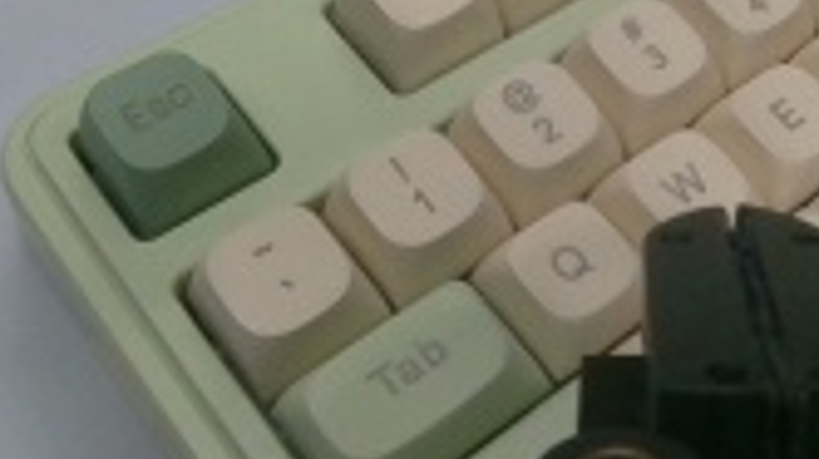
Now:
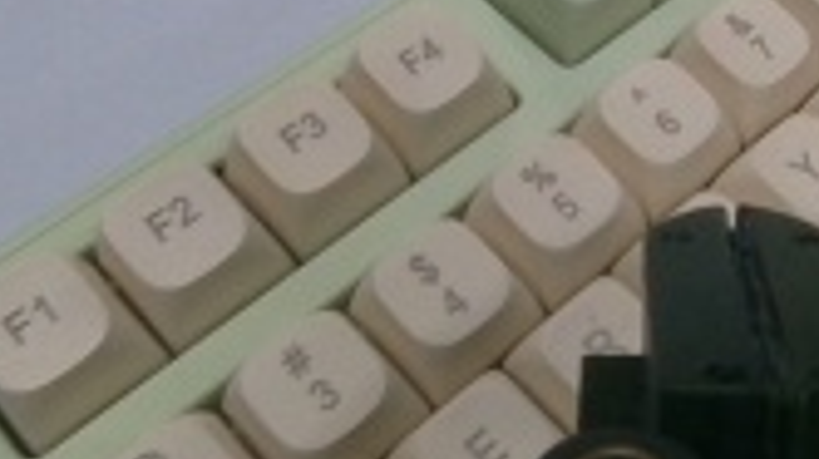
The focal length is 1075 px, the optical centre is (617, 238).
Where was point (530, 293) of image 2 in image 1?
[810, 11]
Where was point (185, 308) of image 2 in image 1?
out of view
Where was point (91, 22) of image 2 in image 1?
out of view
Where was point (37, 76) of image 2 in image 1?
out of view
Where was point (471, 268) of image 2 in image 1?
out of view
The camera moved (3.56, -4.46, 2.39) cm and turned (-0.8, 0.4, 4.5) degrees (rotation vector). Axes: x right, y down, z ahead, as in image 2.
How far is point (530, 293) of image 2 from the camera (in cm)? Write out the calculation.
Same point in image 1: (810, 11)
Lens distortion: small
Without the rotation = (810, 11) rotated by (0.8, -0.4, -4.5) degrees = (784, -19)
Parallax in y = -19 - 293 = -312 px
Pixels from centre = -19 - 238 = -257 px
Depth = (focal length * move down - pixels from centre * move ahead) / parallax = (1075 * (-4.46) - (-257) * 2.39) / (-312) = (-4794.5 - (-614.23)) / (-312) = -4180.27 / (-312) = 13.4 cm
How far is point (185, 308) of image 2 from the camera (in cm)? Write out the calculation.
Same point in image 1: out of view, so can't triangulate
Estimated depth ~ 12.8 cm
